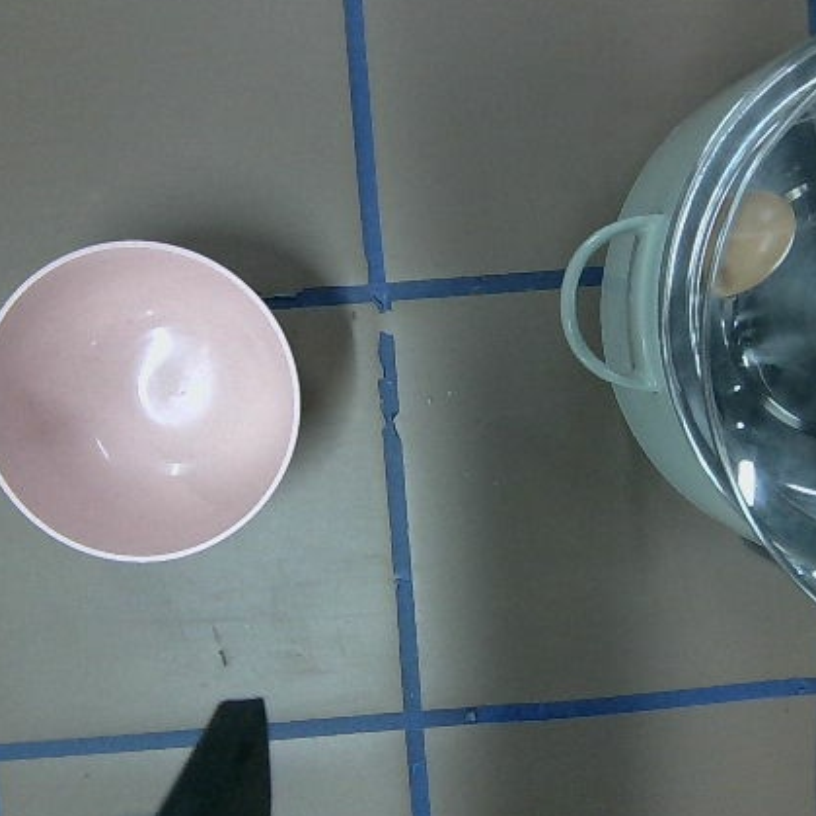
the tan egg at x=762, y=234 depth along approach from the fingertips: 26.6 centimeters
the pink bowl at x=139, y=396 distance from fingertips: 36.9 centimeters
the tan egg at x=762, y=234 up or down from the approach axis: up
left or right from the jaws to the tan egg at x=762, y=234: right
